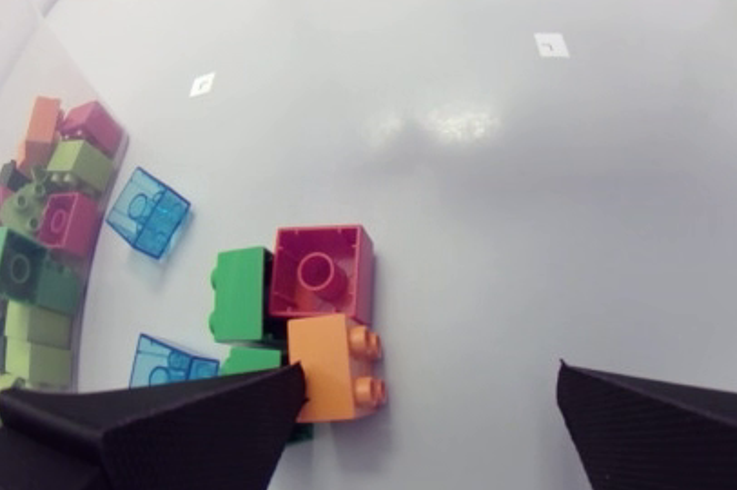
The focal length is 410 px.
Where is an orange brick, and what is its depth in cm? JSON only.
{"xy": [334, 345], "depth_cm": 11.8}
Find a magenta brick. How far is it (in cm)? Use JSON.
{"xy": [77, 205], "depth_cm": 15.5}
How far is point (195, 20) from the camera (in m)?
0.22
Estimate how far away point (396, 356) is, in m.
0.15
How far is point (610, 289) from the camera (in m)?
0.15
